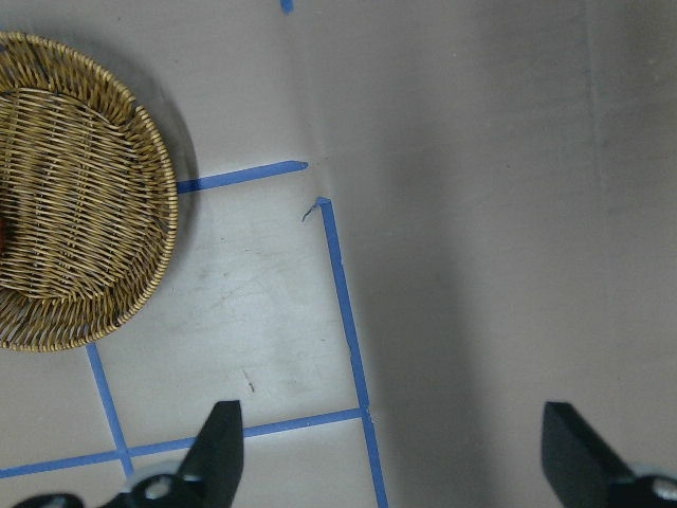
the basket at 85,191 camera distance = 413 mm.
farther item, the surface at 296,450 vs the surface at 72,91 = The surface at 296,450.
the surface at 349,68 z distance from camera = 402 mm.
